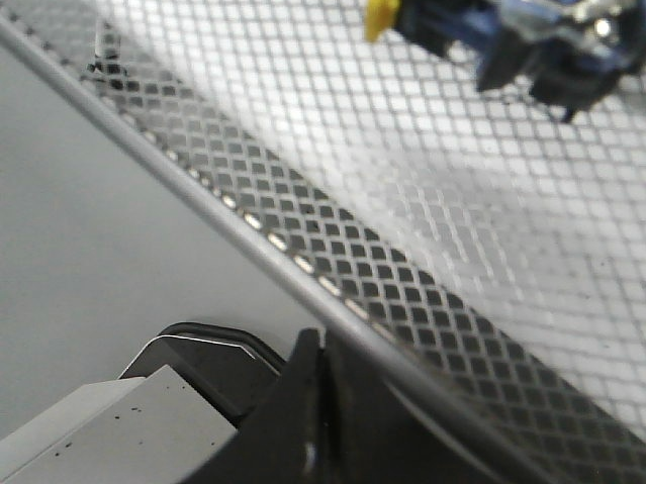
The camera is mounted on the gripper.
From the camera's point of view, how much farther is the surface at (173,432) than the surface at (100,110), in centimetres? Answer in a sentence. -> Measured from the camera, the surface at (173,432) sits behind the surface at (100,110) by 49.2 centimetres.
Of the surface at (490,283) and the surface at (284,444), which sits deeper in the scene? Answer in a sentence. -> Of the two, the surface at (490,283) and the surface at (284,444), the farther is the surface at (490,283).
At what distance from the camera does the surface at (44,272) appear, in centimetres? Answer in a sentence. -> From the look of it, the surface at (44,272) is 109.5 centimetres from the camera.
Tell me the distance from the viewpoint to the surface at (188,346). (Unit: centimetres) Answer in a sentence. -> The surface at (188,346) has a depth from the camera of 84.0 centimetres.
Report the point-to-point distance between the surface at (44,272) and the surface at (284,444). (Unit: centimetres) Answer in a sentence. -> Taking depth into account, the surface at (44,272) and the surface at (284,444) are 119.0 centimetres apart.
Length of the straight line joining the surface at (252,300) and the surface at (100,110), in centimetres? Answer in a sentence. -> The straight-line distance between the surface at (252,300) and the surface at (100,110) is 86.4 centimetres.
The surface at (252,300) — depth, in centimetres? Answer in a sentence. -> The depth of the surface at (252,300) is 99.9 centimetres.
